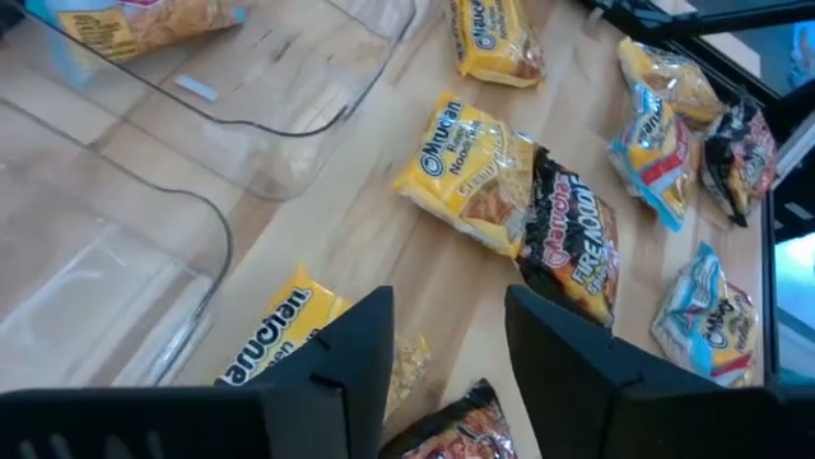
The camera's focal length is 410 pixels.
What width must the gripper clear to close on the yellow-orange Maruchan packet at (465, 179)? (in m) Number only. 0.100
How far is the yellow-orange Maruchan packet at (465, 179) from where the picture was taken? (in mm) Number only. 332
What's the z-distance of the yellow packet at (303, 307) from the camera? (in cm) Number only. 26.0
